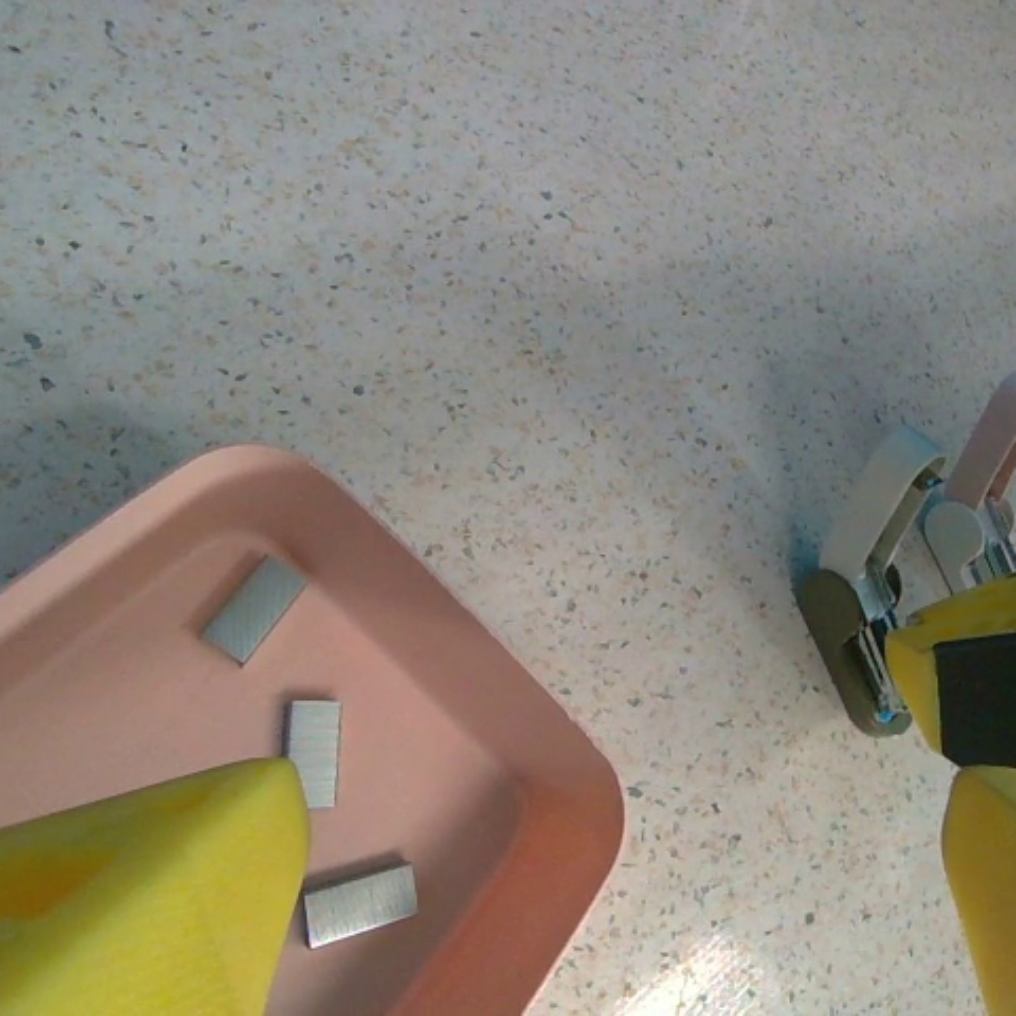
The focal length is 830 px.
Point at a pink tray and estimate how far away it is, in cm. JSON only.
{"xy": [83, 688], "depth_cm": 18.3}
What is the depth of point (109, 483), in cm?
20.1
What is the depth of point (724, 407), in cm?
31.0
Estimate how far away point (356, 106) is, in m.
0.270
